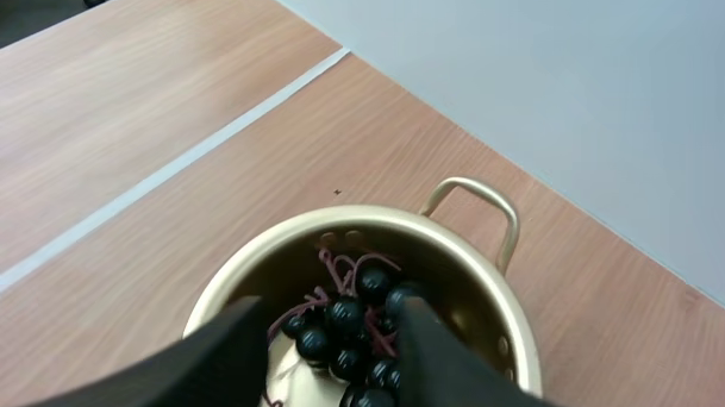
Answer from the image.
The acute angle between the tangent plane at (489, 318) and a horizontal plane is 79°.
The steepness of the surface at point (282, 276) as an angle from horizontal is 76°.
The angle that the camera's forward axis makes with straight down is 32°.
